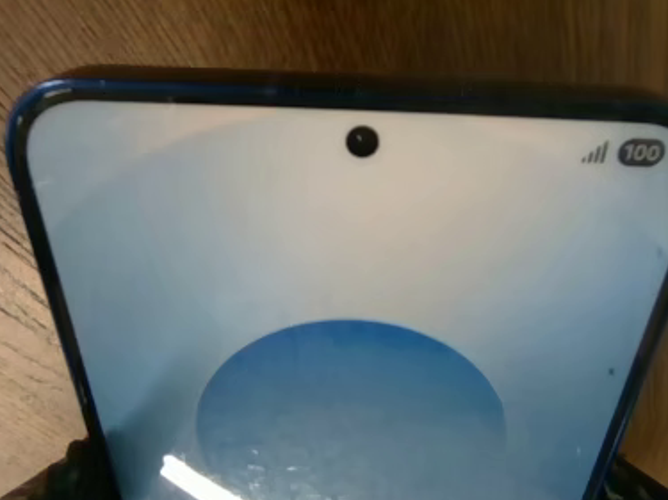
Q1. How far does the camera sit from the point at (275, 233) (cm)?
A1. 6.7 centimeters

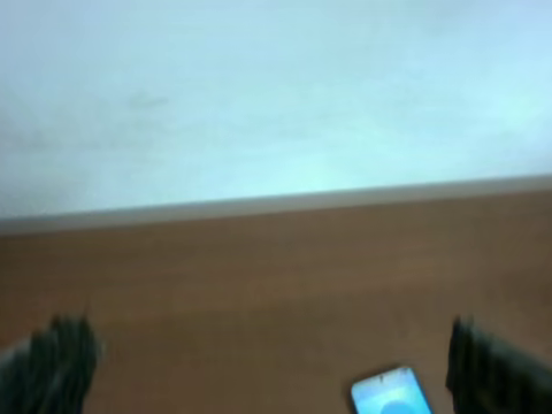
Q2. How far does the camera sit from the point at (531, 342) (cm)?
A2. 42.8 centimeters

